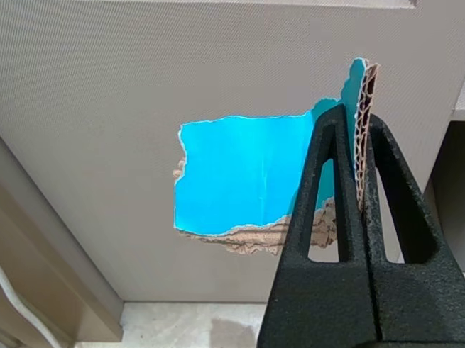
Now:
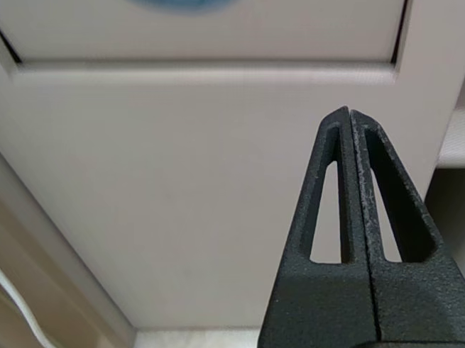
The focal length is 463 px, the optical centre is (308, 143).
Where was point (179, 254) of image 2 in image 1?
[169, 218]
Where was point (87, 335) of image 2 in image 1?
[72, 307]
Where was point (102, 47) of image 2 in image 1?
out of view
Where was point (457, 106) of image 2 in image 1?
out of view
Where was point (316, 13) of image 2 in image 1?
out of view
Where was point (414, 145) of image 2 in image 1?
[430, 94]
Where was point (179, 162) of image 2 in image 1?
[167, 109]
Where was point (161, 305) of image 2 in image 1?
[151, 276]
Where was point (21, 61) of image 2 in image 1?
out of view
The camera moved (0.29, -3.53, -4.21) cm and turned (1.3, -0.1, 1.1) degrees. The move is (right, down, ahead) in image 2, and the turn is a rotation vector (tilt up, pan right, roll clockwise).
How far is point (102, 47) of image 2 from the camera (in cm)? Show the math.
Same point in image 1: out of view, so can't triangulate
Estimated depth ≈ 35.3 cm
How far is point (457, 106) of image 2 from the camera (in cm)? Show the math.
Same point in image 1: out of view, so can't triangulate
Estimated depth ≈ 50.6 cm
